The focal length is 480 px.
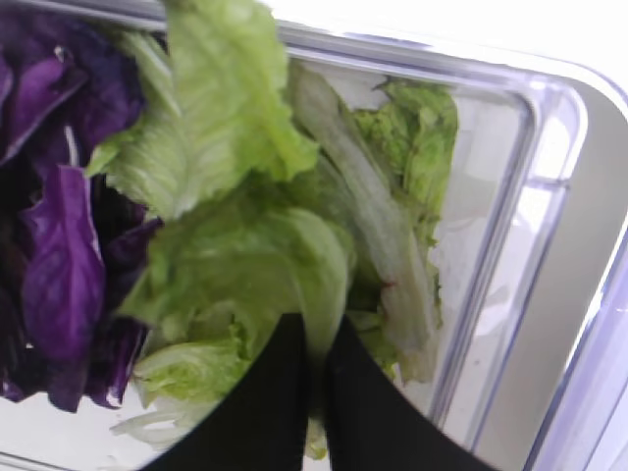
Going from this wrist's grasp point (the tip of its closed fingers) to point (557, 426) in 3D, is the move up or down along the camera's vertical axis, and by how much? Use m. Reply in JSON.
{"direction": "down", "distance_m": 0.042}

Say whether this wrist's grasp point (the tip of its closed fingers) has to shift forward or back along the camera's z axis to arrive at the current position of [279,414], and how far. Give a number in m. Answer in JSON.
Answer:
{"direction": "back", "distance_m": 0.044}

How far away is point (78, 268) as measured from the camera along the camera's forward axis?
0.451ft

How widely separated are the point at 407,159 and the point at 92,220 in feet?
0.296

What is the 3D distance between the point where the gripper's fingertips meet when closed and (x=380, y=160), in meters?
0.055

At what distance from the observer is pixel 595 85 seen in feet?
0.409

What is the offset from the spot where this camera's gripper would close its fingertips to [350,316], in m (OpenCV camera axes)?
(0.009, -0.007, 0.009)

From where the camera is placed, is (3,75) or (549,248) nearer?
(3,75)

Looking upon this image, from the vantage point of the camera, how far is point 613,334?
163 millimetres

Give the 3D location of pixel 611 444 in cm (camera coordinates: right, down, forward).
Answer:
(10.8, 8.2, 17.7)

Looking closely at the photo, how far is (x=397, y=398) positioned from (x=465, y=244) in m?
0.081

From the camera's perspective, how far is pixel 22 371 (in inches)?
6.01

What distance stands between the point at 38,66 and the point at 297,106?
2.66 inches

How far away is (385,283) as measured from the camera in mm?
128

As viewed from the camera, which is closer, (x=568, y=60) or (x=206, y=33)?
(x=206, y=33)

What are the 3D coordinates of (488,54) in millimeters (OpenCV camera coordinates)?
(44, -43, 125)

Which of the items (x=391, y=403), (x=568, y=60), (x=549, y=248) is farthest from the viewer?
(x=549, y=248)

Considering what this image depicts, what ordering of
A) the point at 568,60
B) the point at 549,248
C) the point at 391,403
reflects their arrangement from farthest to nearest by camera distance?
1. the point at 549,248
2. the point at 568,60
3. the point at 391,403

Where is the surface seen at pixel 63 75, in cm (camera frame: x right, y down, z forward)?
(-6.6, -3.8, 12.5)

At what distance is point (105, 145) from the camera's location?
0.129 m

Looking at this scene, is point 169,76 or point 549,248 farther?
point 549,248

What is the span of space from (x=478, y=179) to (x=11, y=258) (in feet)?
0.471

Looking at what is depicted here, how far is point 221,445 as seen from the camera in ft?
0.218

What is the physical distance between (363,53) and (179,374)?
0.358ft

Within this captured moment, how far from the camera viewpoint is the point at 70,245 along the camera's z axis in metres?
0.137

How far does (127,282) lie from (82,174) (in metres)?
0.034

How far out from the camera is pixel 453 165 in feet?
0.454
